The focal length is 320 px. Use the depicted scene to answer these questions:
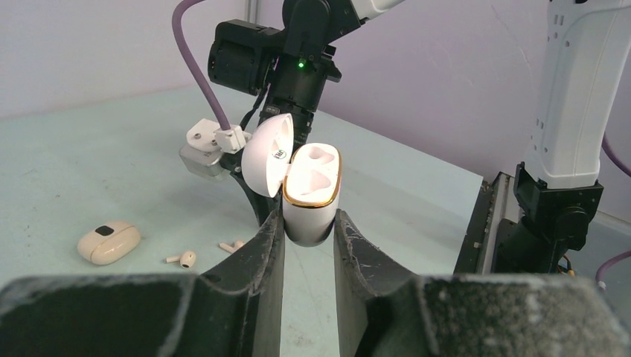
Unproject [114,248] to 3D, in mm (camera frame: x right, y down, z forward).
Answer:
(-207, 71, 323)

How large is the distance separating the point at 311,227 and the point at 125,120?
1.972ft

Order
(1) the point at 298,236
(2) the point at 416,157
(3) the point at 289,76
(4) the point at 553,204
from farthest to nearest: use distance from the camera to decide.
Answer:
(2) the point at 416,157, (4) the point at 553,204, (3) the point at 289,76, (1) the point at 298,236

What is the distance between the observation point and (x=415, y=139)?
30.24 inches

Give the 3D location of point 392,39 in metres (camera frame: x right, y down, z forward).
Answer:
(0.167, -0.313, 0.712)

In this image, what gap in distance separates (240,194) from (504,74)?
0.560 meters

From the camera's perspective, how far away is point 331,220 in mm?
132

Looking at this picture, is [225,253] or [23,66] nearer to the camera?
[225,253]

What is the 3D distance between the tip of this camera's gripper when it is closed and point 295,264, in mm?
243

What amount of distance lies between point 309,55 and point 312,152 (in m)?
0.185

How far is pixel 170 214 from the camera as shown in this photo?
0.406m

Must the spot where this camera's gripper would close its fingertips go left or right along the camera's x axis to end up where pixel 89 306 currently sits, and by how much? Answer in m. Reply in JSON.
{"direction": "left", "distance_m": 0.021}

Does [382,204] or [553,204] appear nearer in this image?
[553,204]

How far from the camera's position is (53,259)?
32.0 cm

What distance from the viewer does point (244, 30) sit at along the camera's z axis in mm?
311

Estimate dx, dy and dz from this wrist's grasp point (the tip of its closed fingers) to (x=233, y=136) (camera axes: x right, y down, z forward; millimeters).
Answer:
(-66, -52, 109)

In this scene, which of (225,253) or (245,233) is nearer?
(225,253)

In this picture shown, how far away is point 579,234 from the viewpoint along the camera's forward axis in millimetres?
368

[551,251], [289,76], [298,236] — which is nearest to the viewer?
[298,236]

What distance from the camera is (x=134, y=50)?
0.650 metres

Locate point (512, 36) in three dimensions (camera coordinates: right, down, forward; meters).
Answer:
(0.371, -0.271, 0.603)

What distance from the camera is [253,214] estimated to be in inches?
17.26

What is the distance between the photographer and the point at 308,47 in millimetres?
296

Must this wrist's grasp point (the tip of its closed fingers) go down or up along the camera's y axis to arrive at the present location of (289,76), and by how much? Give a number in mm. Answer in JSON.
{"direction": "up", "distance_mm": 120}

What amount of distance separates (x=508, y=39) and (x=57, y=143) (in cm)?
80.6

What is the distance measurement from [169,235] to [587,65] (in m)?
0.467

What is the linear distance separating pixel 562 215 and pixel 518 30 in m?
0.411
